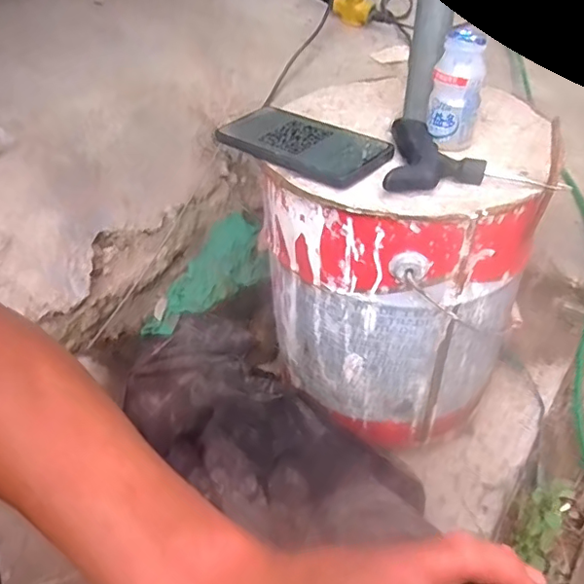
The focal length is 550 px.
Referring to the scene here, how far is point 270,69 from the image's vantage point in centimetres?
105.2

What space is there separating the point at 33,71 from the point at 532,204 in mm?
969

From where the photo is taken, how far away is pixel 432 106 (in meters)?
0.488

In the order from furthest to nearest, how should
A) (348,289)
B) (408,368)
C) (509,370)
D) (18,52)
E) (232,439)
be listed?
1. (18,52)
2. (509,370)
3. (232,439)
4. (408,368)
5. (348,289)

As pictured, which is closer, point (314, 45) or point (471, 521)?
point (471, 521)

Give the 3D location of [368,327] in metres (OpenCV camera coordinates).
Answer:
(0.073, 0.034, 0.523)

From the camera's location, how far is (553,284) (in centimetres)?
77.9

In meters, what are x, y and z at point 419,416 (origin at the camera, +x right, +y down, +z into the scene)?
(0.142, 0.138, 0.610)

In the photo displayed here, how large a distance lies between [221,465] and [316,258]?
26.9 centimetres

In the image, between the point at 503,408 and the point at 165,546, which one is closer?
the point at 165,546

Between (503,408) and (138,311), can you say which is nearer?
(503,408)

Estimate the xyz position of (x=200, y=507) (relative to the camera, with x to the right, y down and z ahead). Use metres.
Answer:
(-0.042, 0.099, 0.252)

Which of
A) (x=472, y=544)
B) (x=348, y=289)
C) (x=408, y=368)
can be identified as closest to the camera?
(x=472, y=544)

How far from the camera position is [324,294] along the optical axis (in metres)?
0.521

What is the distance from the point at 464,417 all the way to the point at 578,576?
193 mm

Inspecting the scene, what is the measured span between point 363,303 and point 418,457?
265 mm

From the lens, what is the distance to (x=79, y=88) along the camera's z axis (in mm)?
999

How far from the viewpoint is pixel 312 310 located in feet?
1.783

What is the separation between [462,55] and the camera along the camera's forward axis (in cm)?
45.8

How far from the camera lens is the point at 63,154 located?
2.844 feet

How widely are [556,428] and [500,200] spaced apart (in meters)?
0.382

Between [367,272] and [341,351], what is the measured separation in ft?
0.373

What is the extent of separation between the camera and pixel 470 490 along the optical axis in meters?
0.633
